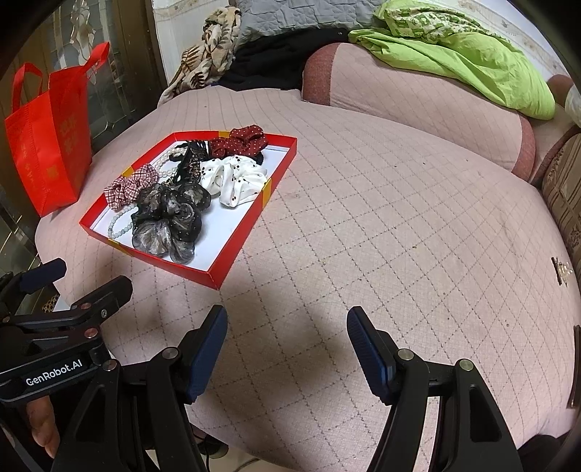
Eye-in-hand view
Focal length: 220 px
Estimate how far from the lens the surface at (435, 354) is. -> 15.5 centimetres
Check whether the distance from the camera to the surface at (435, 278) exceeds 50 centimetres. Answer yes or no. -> no
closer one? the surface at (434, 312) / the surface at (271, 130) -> the surface at (434, 312)
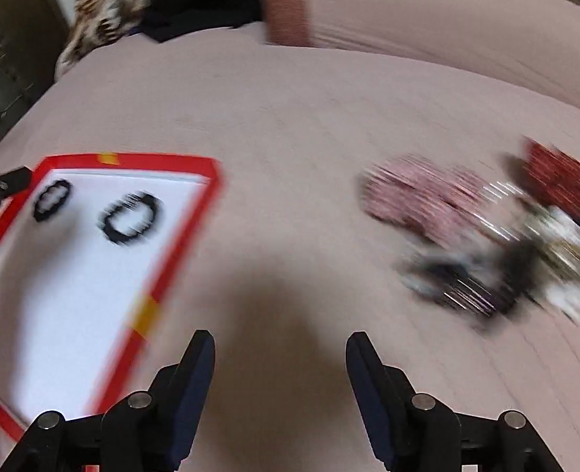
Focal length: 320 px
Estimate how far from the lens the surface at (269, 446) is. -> 14.9 centimetres
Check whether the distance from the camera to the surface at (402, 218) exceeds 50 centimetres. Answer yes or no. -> no
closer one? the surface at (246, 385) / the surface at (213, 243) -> the surface at (246, 385)
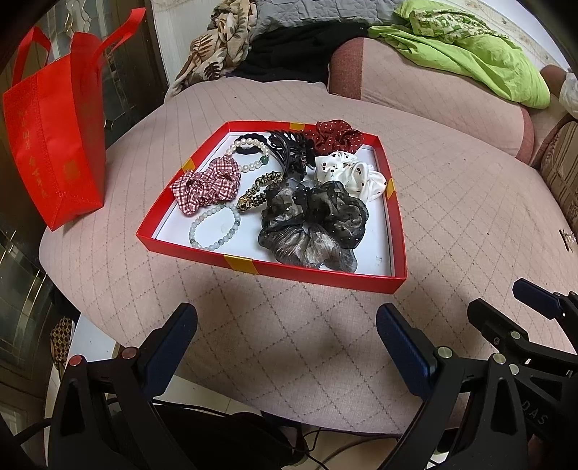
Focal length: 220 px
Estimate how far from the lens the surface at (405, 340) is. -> 7.5 centimetres
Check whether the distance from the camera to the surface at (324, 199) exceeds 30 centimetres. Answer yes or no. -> no
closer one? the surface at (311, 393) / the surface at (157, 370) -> the surface at (157, 370)
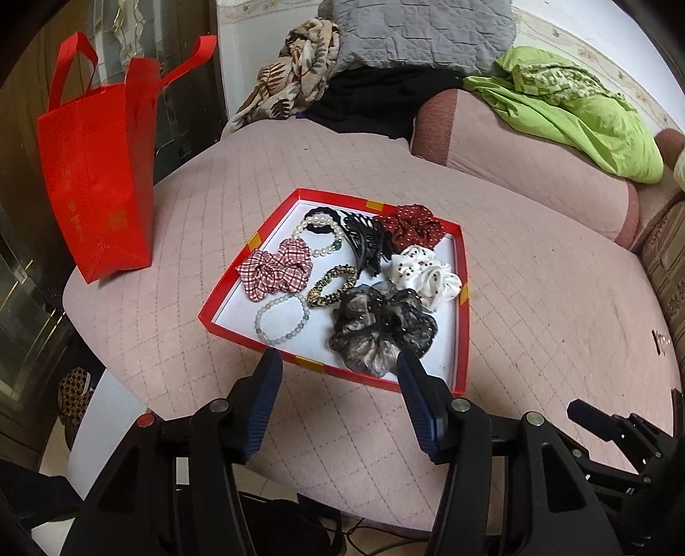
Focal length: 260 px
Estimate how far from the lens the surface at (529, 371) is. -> 23.9 centimetres
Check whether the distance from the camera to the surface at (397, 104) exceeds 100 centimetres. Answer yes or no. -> no
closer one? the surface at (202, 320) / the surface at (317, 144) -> the surface at (202, 320)
